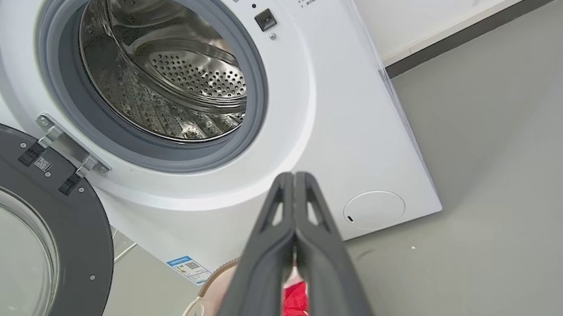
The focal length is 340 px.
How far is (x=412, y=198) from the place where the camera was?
0.602 m

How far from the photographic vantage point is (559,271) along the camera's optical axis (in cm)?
47.6

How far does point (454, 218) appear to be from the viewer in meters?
0.632

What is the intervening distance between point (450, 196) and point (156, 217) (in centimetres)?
59.3

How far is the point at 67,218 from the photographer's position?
0.556 m

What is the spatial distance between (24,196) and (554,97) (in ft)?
3.302

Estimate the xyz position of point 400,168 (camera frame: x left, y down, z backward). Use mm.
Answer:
(-197, 17, -558)

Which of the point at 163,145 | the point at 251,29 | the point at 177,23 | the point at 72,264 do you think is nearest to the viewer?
the point at 251,29

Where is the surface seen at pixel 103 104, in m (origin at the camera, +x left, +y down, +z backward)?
(0.319, -0.096, -0.610)

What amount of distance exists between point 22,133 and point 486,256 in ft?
2.575

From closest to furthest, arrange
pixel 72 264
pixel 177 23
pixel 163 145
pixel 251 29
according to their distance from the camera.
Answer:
pixel 251 29 → pixel 72 264 → pixel 163 145 → pixel 177 23

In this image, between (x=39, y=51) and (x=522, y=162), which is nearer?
(x=39, y=51)

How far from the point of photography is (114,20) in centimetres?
81.7

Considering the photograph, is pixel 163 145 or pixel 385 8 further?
pixel 385 8

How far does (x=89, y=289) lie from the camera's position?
0.571 m

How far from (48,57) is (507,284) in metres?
0.770

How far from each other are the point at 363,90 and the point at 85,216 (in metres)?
0.501

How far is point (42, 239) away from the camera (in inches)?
20.65

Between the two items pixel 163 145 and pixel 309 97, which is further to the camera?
pixel 163 145

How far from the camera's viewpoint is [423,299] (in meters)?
0.557

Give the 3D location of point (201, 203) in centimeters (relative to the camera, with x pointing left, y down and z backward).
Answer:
(15.4, 8.7, -65.3)

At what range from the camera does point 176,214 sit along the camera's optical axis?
2.188 ft

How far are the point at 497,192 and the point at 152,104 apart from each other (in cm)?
80.8
